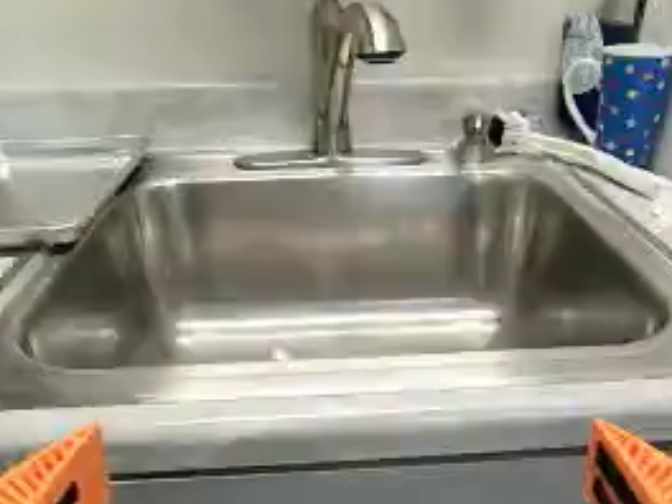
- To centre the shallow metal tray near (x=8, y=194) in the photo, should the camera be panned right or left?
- left
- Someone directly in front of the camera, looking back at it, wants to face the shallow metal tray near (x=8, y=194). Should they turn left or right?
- right
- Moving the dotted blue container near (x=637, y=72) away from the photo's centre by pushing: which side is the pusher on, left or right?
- left
